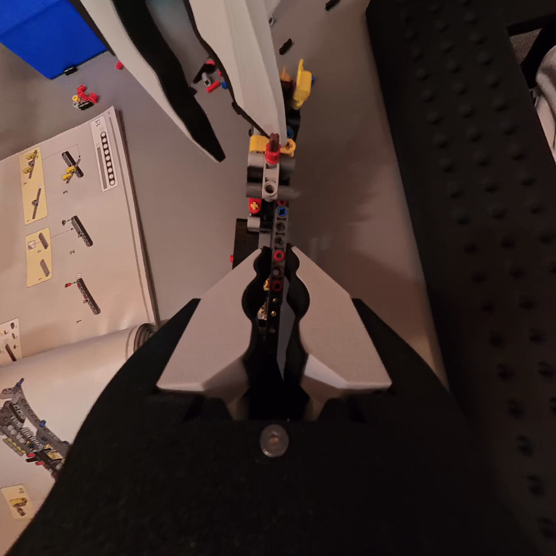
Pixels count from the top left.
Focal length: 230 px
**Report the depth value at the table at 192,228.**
About 23.2 cm from the camera.

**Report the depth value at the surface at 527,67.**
About 29.8 cm from the camera.

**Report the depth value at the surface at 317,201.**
About 21.5 cm from the camera.

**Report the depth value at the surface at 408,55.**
About 20.2 cm from the camera.

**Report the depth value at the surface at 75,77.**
About 29.6 cm from the camera.

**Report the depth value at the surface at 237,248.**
About 15.5 cm from the camera.

